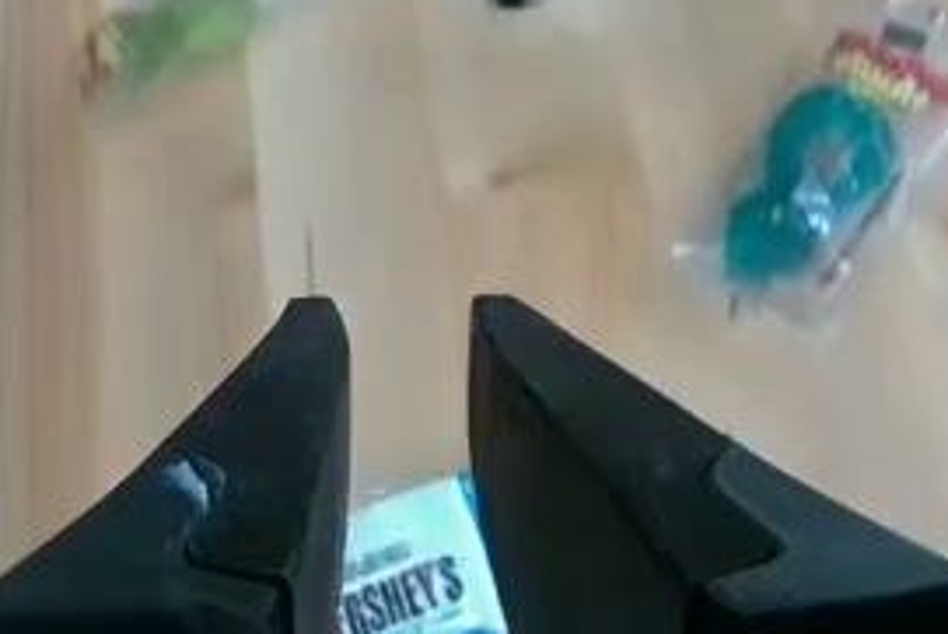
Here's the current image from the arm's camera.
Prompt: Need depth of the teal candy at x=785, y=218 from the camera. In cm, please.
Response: 22.3 centimeters

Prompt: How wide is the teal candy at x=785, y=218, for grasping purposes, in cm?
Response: 2.0 centimeters

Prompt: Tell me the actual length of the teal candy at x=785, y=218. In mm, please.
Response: 42 millimeters

